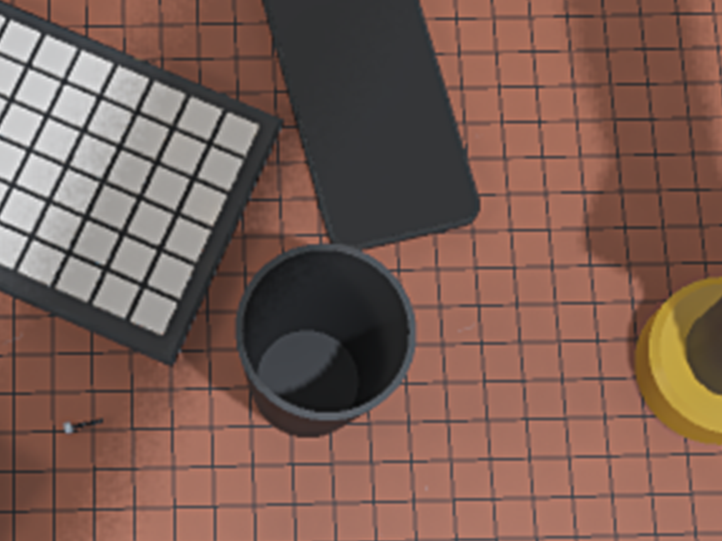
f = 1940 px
> I want to know how far the spot at pixel (111, 330) is from the camera.
(A) 61.1 centimeters (B) 186.2 centimeters (C) 128.4 centimeters (D) 88.5 centimeters
D
> distance camera the spot at pixel (255, 343)
(A) 25.8 centimeters (B) 14.1 centimeters (C) 86.6 centimeters (D) 47.3 centimeters
C
> Quick one: depth of the spot at pixel (174, 6)?
(A) 44.1 centimeters (B) 138.6 centimeters (C) 64.6 centimeters (D) 94.6 centimeters
D
> i need the depth for the spot at pixel (116, 169)
(A) 175.2 centimeters (B) 90.3 centimeters
B
> What is the true 3D distance from the spot at pixel (152, 278) to the spot at pixel (174, 6)?
(A) 22.9 centimeters (B) 36.4 centimeters (C) 9.1 centimeters (D) 14.4 centimeters
D
> What's the straight distance from the spot at pixel (174, 109) over to the spot at pixel (584, 524)?
(A) 26.9 centimeters (B) 38.2 centimeters (C) 19.0 centimeters (D) 54.0 centimeters
A
